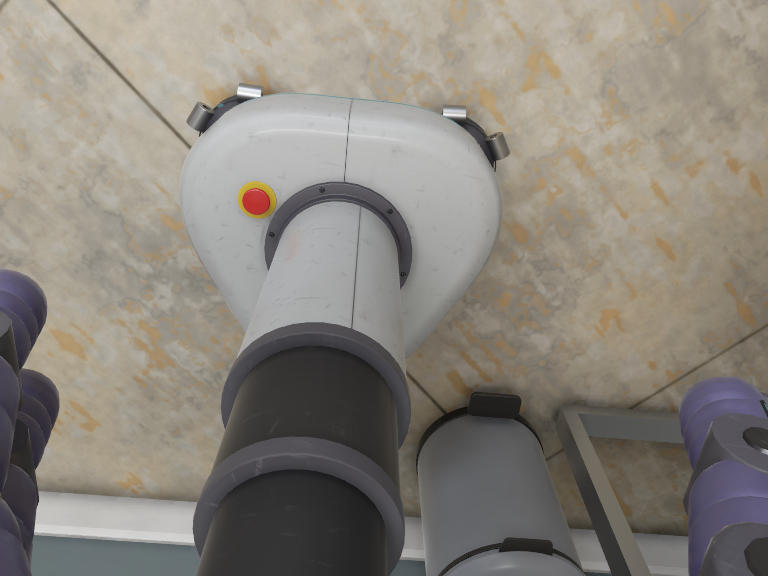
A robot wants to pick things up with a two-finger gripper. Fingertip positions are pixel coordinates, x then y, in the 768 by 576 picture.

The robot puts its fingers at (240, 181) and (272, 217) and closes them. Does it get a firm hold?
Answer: No

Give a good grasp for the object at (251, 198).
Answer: [[254, 177], [259, 220]]

